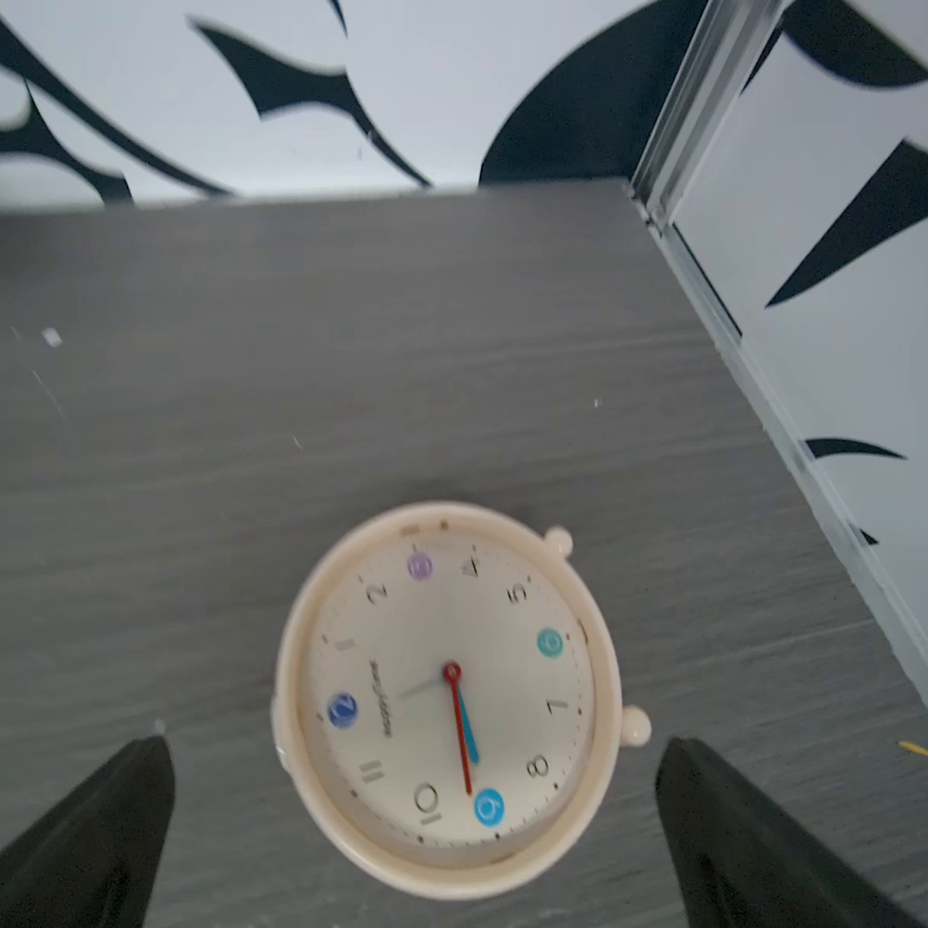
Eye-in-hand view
If the gripper moves 100mm in the direction it points, is it still short of the clock seen at [446, 642], or not? Write 1 for yes and 0 for no. -> 0
Could you tell me how far to the left or right the clock seen at [446, 642] is from the fingers? Answer in mm. No need to be exact. -> 4 to the right
